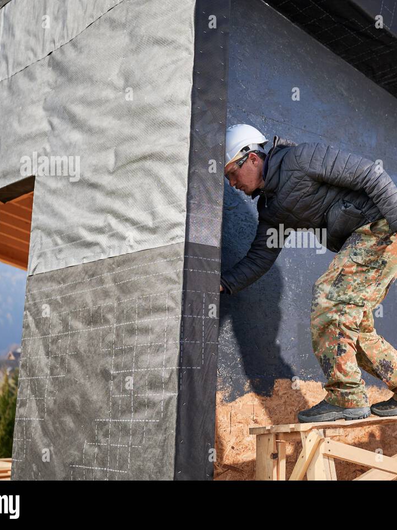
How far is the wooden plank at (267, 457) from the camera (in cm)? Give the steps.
Edges: (266, 433), (265, 480)
Physical size ~ 23.0 cm
Apparent size = sqrt((266 - 265)**2 + (480 - 433)**2) = 47 px
Focal length ~ 670 px
Distance = focal length * physical size / apparent size = 670 * 23.0 / 47 = 327.9 cm
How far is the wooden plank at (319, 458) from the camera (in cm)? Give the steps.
Edges: (323, 439), (323, 480)
Physical size ~ 18.6 cm
Apparent size = 480 - 439 = 41 px
Distance = focal length * physical size / apparent size = 670 * 18.6 / 41 = 304.0 cm
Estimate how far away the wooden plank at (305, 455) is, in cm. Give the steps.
Edges: (313, 429), (300, 480)
Physical size ~ 23.8 cm
Apparent size = sqrt((313 - 300)**2 + (480 - 429)**2) = 53 px
Distance = focal length * physical size / apparent size = 670 * 23.8 / 53 = 300.9 cm
